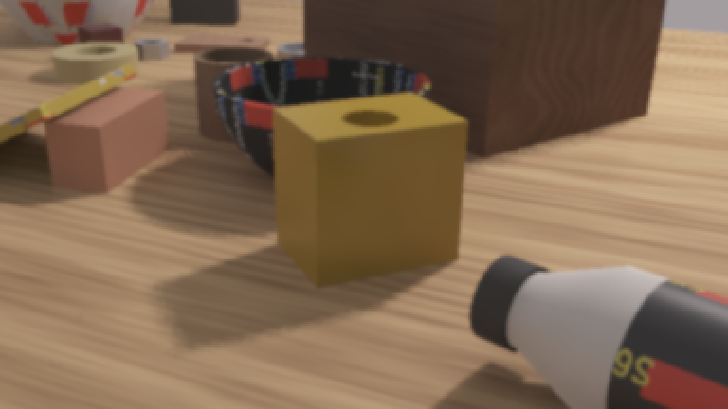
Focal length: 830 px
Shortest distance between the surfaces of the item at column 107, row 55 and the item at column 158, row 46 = 0.9 inches
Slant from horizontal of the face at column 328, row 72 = 81 deg
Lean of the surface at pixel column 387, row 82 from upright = 11 deg
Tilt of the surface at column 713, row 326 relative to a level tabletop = 22 deg
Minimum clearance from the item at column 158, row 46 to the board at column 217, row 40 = 0.5 inches
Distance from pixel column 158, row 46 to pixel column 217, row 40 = 2.4 inches
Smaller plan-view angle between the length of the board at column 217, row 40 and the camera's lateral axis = 8 deg
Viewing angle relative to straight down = 68 deg
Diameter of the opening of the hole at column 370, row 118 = 0.9 inches
